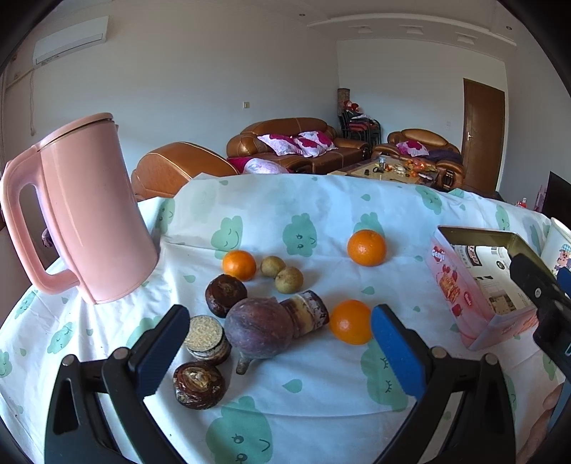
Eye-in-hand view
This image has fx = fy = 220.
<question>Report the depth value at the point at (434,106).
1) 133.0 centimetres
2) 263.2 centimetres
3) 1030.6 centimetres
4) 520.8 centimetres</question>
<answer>2) 263.2 centimetres</answer>
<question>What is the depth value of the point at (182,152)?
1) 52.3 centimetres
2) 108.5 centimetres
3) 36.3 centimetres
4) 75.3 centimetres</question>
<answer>2) 108.5 centimetres</answer>
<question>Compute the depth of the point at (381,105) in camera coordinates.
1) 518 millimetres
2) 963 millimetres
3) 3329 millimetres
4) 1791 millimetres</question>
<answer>3) 3329 millimetres</answer>
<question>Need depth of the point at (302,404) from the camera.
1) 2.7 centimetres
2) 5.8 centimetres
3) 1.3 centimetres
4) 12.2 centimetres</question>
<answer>4) 12.2 centimetres</answer>
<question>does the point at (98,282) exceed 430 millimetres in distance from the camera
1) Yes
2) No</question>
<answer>2) No</answer>
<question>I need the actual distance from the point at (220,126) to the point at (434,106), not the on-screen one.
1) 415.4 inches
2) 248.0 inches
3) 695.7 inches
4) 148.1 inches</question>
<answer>4) 148.1 inches</answer>
